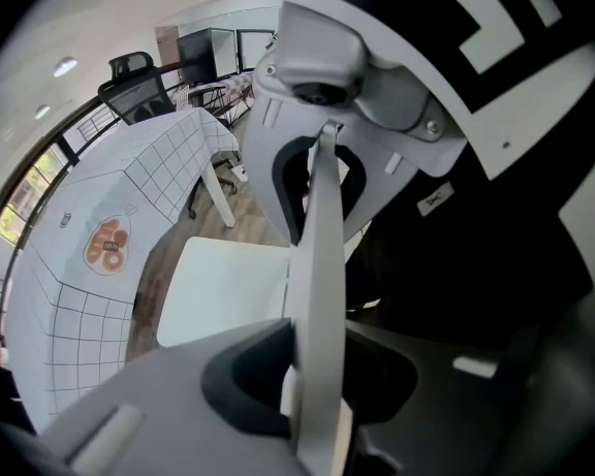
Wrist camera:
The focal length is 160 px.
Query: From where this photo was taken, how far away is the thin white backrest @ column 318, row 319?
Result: roughly 69 mm
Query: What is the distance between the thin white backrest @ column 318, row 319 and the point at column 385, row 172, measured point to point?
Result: roughly 81 mm
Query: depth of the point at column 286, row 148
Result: roughly 73 mm
